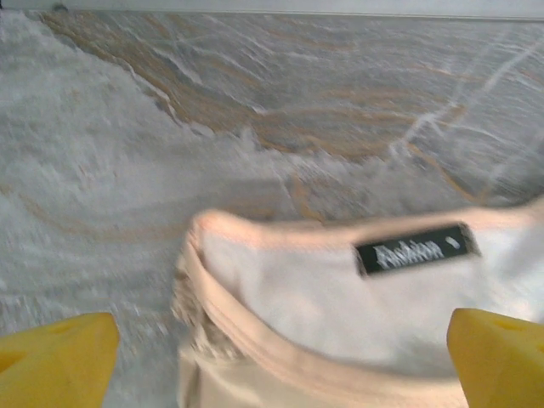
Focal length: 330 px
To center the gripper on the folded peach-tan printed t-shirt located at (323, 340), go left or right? right
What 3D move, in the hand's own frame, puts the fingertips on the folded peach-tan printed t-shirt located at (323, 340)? right by 0.7 in, then down by 1.5 in, then forward by 1.3 in
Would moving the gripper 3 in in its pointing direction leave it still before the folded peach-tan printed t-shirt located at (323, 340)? no
